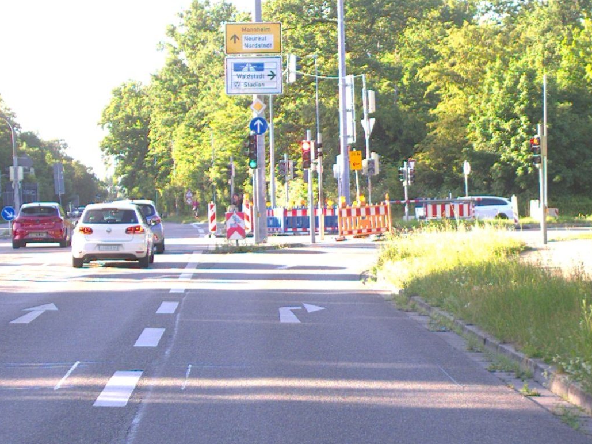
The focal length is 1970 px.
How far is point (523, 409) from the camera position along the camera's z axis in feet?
48.8

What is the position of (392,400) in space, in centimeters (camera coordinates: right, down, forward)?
(77, 141, 1572)

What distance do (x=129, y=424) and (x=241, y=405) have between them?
1.51 metres

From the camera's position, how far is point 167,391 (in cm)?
1633

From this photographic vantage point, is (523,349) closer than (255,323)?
Yes

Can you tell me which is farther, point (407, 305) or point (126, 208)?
point (126, 208)

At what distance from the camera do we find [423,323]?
24.9m

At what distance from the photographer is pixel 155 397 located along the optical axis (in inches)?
626

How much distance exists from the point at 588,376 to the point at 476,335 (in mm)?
7039

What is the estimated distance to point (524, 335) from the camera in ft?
65.3

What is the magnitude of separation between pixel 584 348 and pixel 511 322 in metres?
4.24

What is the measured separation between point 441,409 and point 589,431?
1755mm

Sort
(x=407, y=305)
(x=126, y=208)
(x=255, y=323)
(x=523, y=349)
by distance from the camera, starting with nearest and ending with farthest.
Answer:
(x=523, y=349) < (x=255, y=323) < (x=407, y=305) < (x=126, y=208)

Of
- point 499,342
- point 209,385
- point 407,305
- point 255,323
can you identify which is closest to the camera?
point 209,385

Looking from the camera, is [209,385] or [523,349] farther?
[523,349]

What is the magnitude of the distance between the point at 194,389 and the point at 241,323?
8.41 meters

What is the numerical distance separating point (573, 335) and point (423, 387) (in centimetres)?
150

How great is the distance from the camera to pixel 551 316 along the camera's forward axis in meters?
19.0

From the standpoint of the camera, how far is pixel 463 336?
22.8 metres

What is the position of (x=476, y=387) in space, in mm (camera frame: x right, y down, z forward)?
(1531, 1395, 16662)

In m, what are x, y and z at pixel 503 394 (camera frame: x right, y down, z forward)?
(1.69, 1.40, 16.04)

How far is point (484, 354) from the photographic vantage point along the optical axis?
20.3 m

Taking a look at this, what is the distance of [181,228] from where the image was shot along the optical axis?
54.5 metres
